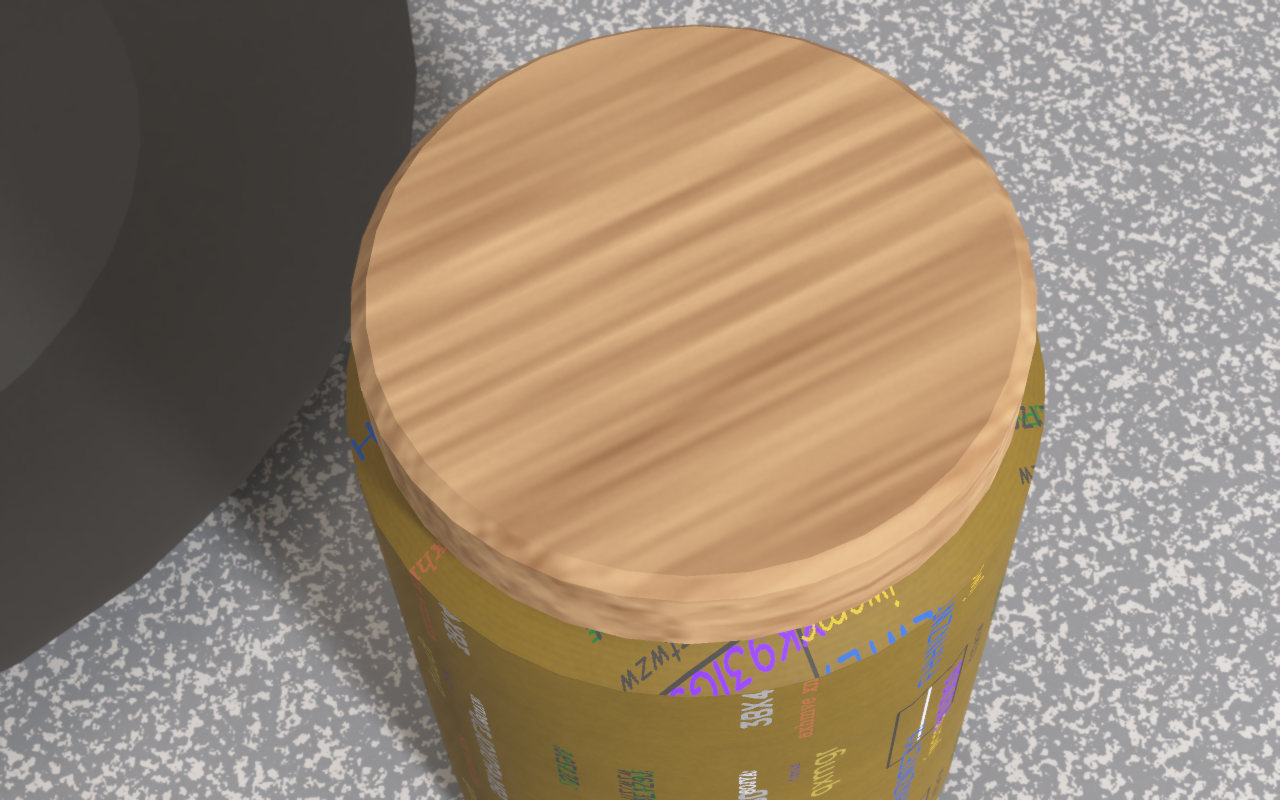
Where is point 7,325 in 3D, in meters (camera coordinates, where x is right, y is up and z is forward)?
(-0.117, 0.014, 0.377)

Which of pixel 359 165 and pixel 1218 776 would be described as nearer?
pixel 1218 776

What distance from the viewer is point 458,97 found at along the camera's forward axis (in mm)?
406

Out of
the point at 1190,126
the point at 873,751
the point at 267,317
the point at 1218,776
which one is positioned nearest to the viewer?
the point at 873,751

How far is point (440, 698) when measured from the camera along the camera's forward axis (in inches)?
10.92

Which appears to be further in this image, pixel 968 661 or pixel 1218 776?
pixel 1218 776

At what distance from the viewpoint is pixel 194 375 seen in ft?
1.18

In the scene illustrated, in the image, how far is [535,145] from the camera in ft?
0.79

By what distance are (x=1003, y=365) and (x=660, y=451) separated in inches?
1.54

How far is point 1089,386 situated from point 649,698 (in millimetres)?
164

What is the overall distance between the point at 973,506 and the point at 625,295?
0.05 m

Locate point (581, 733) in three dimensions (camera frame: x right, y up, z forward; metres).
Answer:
(-0.007, -0.040, 0.244)

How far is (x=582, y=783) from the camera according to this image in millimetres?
259

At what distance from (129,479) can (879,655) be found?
0.539 ft

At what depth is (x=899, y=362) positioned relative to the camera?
0.737 feet

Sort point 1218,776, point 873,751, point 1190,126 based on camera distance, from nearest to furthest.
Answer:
1. point 873,751
2. point 1218,776
3. point 1190,126

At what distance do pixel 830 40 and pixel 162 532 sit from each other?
16.7 centimetres

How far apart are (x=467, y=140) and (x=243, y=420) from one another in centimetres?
12.2

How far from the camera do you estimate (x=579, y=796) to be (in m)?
0.26

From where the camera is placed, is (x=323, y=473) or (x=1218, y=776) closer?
(x=1218, y=776)

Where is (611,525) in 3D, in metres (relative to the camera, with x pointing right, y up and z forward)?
(-0.003, -0.013, 0.216)

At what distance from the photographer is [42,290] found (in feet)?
1.25

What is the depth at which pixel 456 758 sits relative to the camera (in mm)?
301
